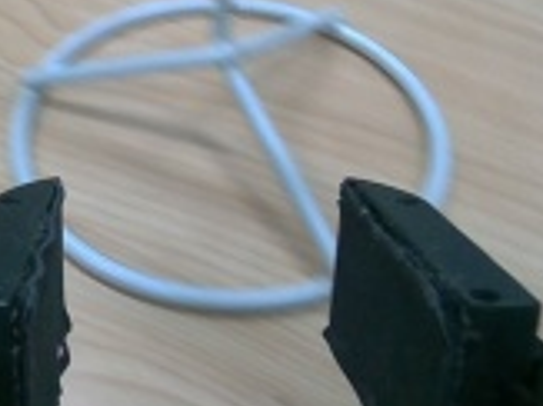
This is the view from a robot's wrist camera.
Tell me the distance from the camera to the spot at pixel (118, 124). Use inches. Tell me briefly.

9.1 inches from the camera.

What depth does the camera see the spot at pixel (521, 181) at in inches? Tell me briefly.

About 9.2 inches from the camera.

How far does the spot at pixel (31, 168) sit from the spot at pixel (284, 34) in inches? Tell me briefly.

4.2 inches

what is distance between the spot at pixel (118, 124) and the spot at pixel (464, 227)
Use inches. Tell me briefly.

4.3 inches or so.

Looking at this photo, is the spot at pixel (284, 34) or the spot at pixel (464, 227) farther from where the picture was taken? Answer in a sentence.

That would be the spot at pixel (284, 34).

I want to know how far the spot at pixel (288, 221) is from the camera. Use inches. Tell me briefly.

Close to 8.4 inches.

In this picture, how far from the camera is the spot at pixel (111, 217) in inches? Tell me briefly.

Looks like 8.1 inches.

